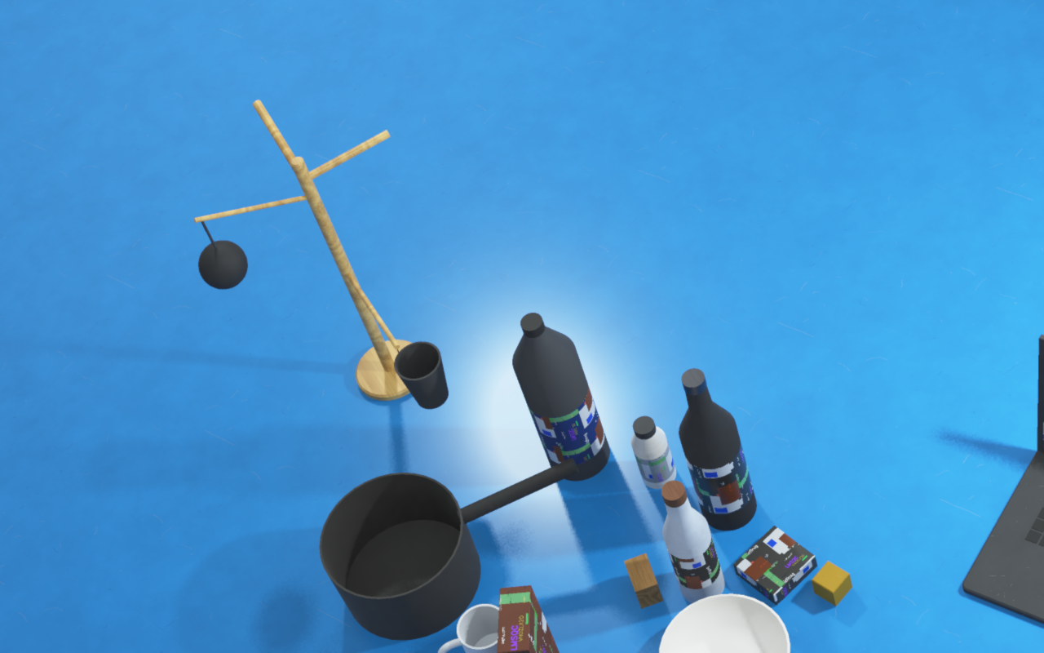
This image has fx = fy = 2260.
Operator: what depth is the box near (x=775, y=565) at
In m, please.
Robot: 2.98
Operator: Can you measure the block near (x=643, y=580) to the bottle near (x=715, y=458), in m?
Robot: 0.20
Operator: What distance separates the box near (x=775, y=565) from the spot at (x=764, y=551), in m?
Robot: 0.03
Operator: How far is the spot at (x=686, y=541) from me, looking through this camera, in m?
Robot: 2.89
